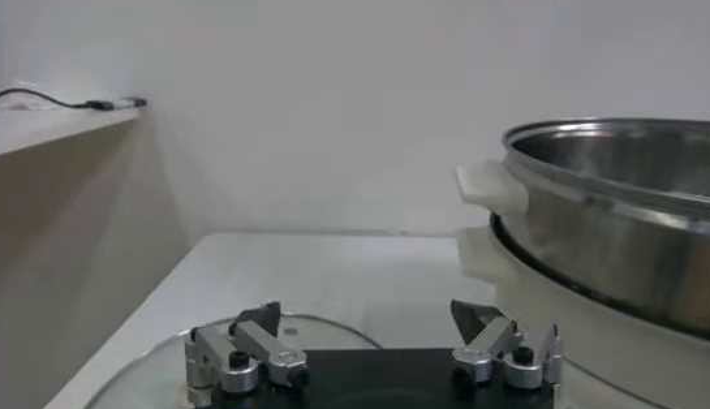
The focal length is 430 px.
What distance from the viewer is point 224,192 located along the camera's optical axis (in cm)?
70.5

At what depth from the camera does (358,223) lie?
708 mm

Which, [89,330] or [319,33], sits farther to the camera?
[89,330]

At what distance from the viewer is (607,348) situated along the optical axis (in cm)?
26.1

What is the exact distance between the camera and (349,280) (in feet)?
1.87

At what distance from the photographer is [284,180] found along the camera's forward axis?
2.271 feet

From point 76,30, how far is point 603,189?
2.411 feet

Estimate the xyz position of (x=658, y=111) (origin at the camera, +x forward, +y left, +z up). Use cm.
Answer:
(62.3, -43.8, 13.4)

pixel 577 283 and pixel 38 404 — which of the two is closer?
pixel 577 283

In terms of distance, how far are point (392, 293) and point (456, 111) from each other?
0.29 m

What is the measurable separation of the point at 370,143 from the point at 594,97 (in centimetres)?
33.0

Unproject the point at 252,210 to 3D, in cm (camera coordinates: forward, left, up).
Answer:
(71.3, 17.3, -1.0)

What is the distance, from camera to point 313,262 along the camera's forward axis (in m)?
0.62

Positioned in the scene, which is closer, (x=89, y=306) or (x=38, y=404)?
(x=89, y=306)

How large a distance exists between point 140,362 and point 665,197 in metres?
0.45

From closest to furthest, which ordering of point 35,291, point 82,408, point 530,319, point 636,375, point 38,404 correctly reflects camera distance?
point 636,375 < point 530,319 < point 82,408 < point 35,291 < point 38,404

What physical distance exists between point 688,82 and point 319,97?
1.716ft

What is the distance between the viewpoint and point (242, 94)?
65.2 centimetres

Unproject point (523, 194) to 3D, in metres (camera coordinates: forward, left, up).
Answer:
(0.296, -0.115, 0.007)

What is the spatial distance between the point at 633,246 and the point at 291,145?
1.707 ft

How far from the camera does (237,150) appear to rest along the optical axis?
0.68 metres

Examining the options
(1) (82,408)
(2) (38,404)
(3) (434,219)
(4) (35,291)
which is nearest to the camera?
(1) (82,408)

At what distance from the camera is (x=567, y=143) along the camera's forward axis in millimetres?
423
